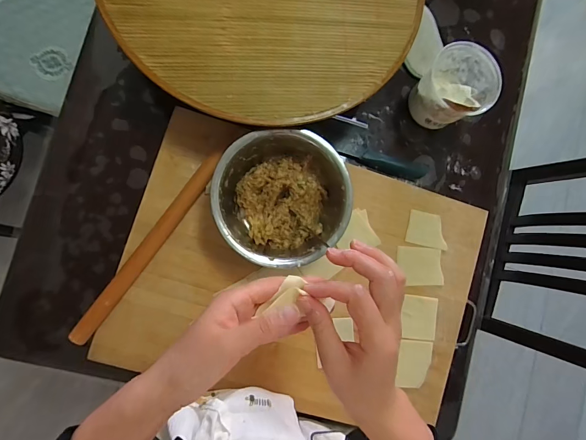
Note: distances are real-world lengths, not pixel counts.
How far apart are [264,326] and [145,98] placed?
0.471 metres

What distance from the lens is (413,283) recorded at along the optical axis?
0.593m

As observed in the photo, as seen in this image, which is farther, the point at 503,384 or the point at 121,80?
the point at 503,384

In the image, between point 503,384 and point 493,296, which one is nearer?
point 493,296

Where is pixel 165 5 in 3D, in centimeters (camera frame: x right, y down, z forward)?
(-16.9, -28.3, 44.8)

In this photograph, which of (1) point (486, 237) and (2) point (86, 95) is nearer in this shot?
(2) point (86, 95)

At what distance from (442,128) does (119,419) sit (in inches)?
25.25

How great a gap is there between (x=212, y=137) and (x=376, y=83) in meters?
0.264

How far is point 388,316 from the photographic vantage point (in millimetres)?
260

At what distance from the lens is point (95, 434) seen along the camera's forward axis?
237mm

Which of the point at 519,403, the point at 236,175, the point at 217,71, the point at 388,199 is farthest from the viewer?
the point at 519,403

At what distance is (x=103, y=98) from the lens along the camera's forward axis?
0.555 m

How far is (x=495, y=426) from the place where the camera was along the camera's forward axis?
1607 millimetres

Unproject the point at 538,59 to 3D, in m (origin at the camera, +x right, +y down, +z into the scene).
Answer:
(1.378, -0.901, 1.901)

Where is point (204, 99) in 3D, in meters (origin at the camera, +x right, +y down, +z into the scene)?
(-0.117, -0.158, 0.446)

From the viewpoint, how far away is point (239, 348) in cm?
24.3

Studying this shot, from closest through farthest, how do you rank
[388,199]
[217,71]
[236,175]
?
[217,71] → [236,175] → [388,199]

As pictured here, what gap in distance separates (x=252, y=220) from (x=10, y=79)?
0.778 meters

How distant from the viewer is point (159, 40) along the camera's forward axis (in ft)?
1.449

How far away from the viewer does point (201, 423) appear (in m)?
0.397

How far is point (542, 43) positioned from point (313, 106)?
214.9cm

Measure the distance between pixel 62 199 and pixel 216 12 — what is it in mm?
367

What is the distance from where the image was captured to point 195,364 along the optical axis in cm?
23.6
